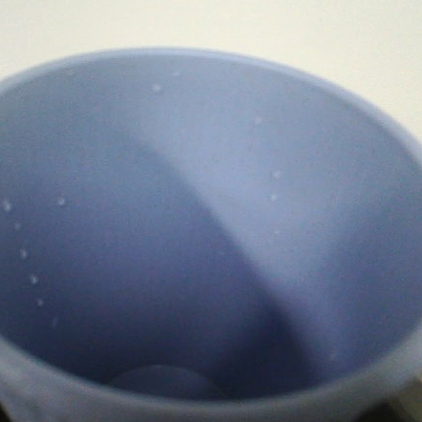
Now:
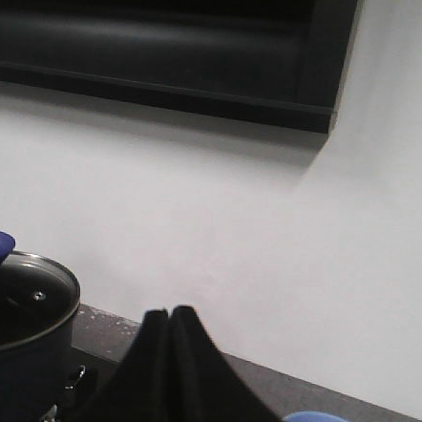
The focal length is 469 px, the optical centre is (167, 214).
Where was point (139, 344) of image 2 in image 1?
on the gripper
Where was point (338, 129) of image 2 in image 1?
out of view
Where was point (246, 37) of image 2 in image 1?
out of view
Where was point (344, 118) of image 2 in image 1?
out of view
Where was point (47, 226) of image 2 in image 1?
out of view
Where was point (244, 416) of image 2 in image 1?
on the gripper
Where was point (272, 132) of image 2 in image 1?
out of view
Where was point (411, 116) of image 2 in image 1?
out of view
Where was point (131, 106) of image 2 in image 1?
out of view
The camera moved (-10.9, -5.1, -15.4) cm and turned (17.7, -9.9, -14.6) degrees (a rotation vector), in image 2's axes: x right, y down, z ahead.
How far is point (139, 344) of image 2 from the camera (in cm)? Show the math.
Match in image 1: it moves with the camera, so can't triangulate
Estimated depth ≈ 9.1 cm
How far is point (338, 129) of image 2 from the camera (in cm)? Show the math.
Match in image 1: out of view, so can't triangulate
Estimated depth ≈ 47.9 cm
